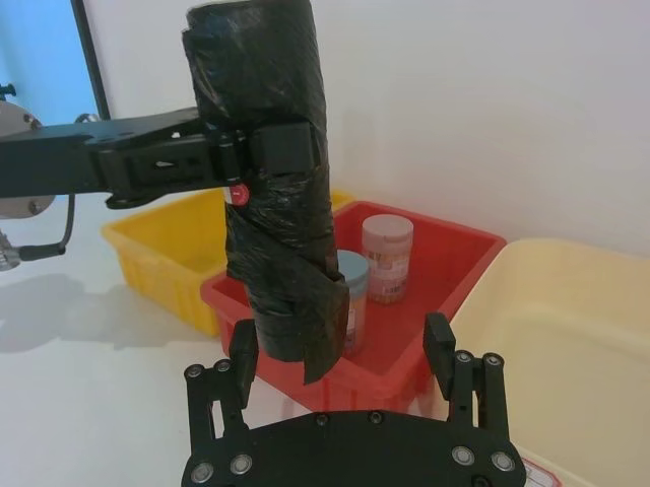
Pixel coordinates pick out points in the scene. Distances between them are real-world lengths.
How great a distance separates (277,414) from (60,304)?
0.894 feet

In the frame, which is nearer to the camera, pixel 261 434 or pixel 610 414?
pixel 261 434

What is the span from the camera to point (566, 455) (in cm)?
25.8

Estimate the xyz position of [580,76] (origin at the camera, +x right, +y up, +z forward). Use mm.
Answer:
(222, 147, 346)

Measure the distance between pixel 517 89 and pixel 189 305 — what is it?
1.210 ft

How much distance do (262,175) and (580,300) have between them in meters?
0.338

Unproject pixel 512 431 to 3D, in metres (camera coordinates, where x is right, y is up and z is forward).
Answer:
(0.128, -0.130, 0.273)

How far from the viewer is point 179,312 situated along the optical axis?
1.243 ft

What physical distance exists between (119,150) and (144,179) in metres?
0.012

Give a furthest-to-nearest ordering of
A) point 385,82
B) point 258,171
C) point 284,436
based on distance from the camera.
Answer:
point 385,82, point 258,171, point 284,436

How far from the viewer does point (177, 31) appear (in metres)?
0.642

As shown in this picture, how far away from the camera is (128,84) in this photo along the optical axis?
779 millimetres

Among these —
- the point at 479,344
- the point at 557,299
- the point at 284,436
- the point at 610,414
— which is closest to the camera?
the point at 284,436

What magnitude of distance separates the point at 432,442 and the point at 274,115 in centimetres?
11.7

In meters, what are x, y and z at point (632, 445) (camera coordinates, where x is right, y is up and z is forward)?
(0.202, -0.134, 0.261)

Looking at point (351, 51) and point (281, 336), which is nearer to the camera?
point (281, 336)

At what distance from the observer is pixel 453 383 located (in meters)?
0.146

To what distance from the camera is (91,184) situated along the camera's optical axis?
163mm

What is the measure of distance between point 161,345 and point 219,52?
0.952ft

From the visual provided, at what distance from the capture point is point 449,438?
0.323 ft

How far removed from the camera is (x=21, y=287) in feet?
1.425

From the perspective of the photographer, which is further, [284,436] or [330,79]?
[330,79]

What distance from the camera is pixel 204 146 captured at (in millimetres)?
139
